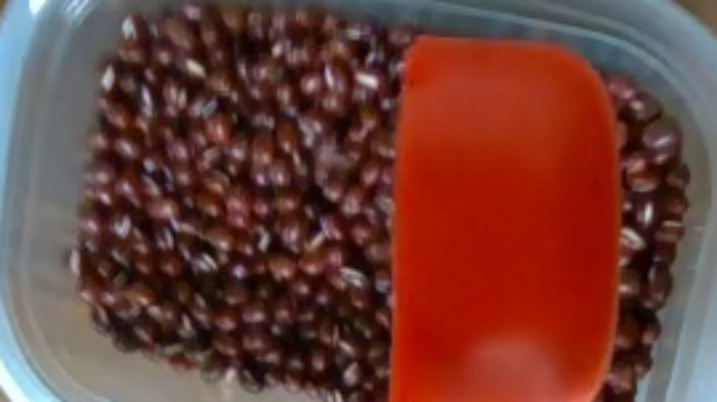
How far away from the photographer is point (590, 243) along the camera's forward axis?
9.7 cm

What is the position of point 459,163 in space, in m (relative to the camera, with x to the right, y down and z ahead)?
(0.012, -0.004, 0.100)

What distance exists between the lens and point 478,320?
94 millimetres

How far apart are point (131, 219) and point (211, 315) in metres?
0.030

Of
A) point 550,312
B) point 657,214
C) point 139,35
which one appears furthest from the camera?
point 139,35

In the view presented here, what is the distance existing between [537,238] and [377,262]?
105 millimetres

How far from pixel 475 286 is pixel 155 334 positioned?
13.3 centimetres

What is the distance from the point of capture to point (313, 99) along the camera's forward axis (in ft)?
0.654

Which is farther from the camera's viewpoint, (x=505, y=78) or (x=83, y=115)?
(x=83, y=115)

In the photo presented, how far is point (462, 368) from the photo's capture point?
0.306ft

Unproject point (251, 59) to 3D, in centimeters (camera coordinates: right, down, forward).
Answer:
(-2.4, -3.2, 20.3)

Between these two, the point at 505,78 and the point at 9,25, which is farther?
the point at 9,25

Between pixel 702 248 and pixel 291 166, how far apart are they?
93mm

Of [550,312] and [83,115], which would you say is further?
[83,115]

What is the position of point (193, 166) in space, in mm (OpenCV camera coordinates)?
(-39, -8, 211)

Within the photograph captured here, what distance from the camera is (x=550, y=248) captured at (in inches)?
3.80

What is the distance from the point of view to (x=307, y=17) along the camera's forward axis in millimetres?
195

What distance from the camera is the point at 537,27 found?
17.0 centimetres

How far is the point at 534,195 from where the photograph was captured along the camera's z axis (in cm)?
9.8

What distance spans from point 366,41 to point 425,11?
2.0 centimetres

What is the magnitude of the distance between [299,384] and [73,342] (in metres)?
0.054

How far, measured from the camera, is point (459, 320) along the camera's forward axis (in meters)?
0.094

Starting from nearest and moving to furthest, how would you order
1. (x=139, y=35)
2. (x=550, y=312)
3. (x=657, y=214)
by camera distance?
(x=550, y=312) < (x=657, y=214) < (x=139, y=35)
